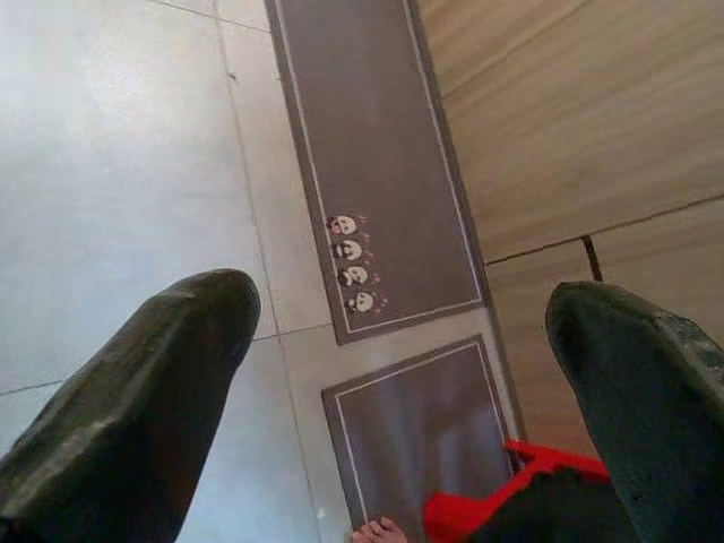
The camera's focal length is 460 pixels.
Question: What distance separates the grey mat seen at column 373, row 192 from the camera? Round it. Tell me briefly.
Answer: Around 90 centimetres.

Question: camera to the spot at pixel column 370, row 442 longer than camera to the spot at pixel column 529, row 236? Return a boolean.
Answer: false

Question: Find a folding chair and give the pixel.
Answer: There isn't a folding chair in this view.

